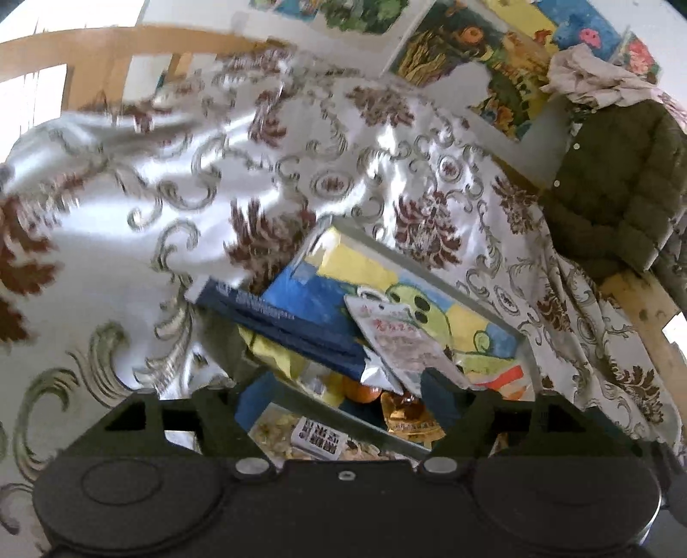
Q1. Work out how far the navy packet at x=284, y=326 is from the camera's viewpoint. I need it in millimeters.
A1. approx. 230 millimeters

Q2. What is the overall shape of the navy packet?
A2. Long and narrow

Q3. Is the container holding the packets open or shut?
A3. Open

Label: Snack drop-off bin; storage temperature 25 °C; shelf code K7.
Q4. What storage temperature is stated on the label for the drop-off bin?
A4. The stated storage temperature is 25 °C.

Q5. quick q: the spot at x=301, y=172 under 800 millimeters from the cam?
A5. yes

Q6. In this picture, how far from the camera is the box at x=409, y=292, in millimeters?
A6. approx. 423 millimeters

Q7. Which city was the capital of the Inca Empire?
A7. Cusco

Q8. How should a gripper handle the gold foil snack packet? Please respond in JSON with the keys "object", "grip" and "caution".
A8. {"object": "gold foil snack packet", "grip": "pinch gently by one edge", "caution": "avoid crushing the contents or tearing the foil"}

